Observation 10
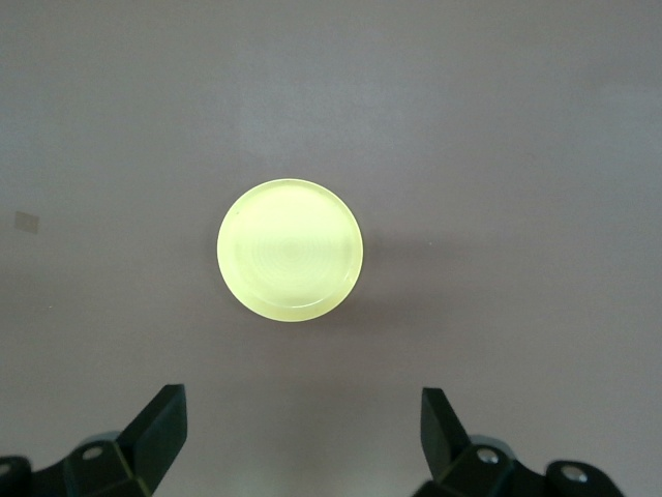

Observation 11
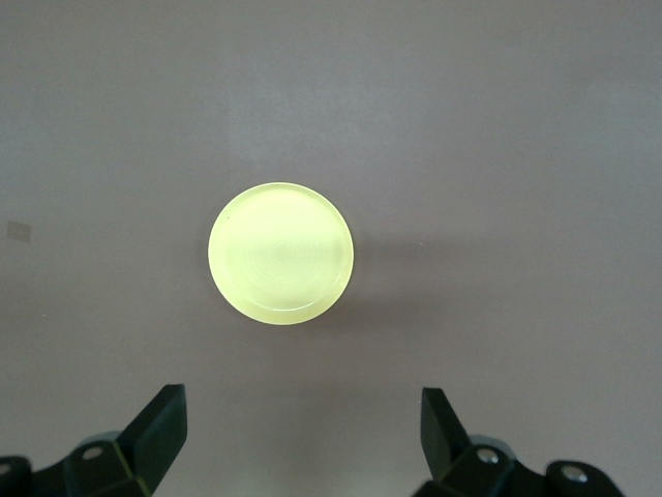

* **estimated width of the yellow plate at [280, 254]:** 188 mm.
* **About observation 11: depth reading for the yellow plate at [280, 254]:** 526 mm.
